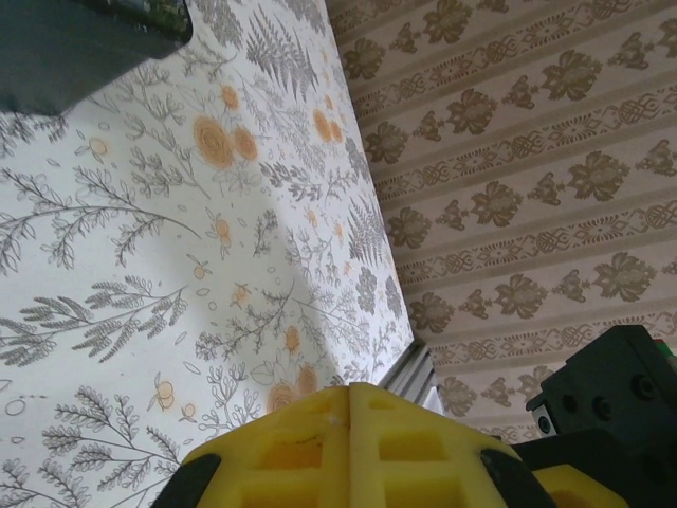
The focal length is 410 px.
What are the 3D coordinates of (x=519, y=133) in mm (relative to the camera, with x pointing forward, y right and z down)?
(585, 254, -172)

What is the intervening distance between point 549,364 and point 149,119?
1.974 feet

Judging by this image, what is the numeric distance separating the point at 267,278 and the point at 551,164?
0.456 m

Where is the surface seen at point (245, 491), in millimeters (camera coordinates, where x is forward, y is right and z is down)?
(59, -14, 34)

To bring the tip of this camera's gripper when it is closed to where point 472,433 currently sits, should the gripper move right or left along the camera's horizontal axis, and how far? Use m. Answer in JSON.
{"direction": "right", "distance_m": 0.020}

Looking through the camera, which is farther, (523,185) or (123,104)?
(523,185)

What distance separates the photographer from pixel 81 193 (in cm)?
20.0

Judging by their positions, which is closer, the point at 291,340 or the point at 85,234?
the point at 85,234

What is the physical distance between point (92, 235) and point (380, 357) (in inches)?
14.02

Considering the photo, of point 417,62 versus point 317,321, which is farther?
point 417,62

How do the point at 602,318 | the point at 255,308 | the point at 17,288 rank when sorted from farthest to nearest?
the point at 602,318
the point at 255,308
the point at 17,288

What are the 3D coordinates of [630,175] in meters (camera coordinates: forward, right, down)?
(0.539, 0.382, -0.105)

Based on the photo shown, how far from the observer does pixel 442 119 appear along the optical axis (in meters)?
0.623

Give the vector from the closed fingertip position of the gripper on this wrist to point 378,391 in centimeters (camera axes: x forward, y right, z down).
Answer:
(-0.8, 0.6, -0.6)

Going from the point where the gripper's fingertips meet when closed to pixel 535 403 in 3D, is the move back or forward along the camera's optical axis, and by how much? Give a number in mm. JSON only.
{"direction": "forward", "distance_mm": 53}

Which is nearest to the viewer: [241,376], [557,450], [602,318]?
[557,450]

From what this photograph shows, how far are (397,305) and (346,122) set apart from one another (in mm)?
267

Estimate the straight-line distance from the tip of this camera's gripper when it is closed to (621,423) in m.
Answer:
0.076

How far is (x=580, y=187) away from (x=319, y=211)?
14.82 inches

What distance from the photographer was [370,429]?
0.071m

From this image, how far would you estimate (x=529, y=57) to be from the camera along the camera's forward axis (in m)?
0.569

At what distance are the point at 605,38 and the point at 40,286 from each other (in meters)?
0.664

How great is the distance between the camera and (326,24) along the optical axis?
0.599 metres

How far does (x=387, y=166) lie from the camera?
665mm

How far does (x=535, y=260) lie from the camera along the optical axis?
594 mm

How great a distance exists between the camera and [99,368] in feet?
0.616

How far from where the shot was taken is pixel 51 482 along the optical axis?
0.528 ft
